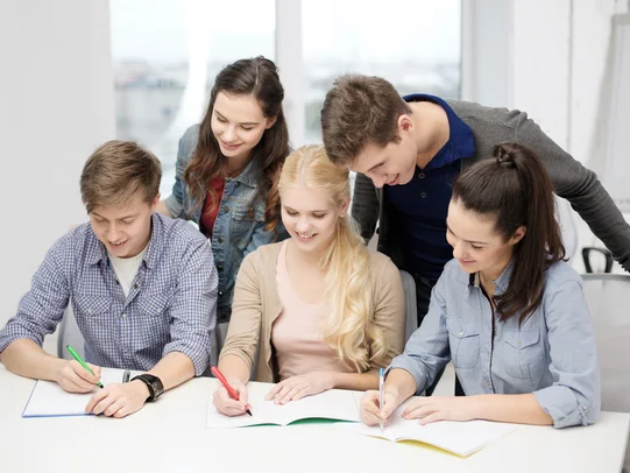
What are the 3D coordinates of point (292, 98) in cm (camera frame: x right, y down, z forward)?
(-10, -63, 382)

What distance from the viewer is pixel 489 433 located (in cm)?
147

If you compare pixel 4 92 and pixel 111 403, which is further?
pixel 4 92

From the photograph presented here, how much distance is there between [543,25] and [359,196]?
6.20 ft

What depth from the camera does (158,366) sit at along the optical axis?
5.79 ft

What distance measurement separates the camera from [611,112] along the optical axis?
357 centimetres

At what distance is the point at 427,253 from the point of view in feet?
6.76

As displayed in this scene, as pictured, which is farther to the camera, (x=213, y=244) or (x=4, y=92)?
(x=4, y=92)

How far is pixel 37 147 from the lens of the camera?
2.84m

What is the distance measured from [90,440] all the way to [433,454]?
0.61m

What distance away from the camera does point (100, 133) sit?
3108 mm

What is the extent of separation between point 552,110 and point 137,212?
7.64 ft

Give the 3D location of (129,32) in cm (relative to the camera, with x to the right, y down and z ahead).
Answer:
(-76, -84, 344)

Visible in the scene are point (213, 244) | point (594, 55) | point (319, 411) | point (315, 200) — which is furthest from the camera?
point (594, 55)

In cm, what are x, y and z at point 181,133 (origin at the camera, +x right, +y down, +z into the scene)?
(-59, -45, 370)

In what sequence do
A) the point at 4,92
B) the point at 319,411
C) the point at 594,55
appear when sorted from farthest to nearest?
the point at 594,55, the point at 4,92, the point at 319,411

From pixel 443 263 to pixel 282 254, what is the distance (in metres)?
0.39

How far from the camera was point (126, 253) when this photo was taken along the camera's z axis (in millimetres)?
1953

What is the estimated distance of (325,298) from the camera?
195 centimetres

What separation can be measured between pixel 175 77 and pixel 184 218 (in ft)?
4.73

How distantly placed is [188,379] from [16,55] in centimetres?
148

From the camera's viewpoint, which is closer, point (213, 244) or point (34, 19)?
point (213, 244)

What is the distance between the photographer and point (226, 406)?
5.21ft
